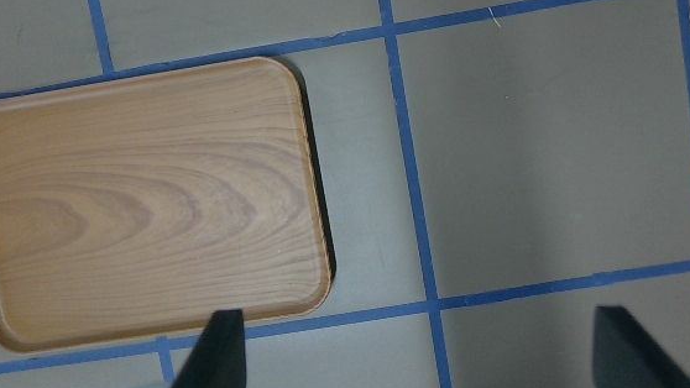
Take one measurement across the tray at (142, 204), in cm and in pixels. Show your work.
Physical size ≈ 22.4 cm
Opposite edges: (121, 81), (162, 332)
Size in pixels = sqrt((162 - 121)^2 + (332 - 81)^2) = 254 px
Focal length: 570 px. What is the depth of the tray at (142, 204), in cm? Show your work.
Distance = focal length * physical size / size in pixels = 570 * 22.4 / 254 = 50.3 cm
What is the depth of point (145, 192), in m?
0.50
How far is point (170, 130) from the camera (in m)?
0.49
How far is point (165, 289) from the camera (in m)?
0.50
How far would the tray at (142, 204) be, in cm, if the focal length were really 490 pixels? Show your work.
Distance = focal length * physical size / size in pixels = 490 * 22.4 / 254 = 43.2 cm
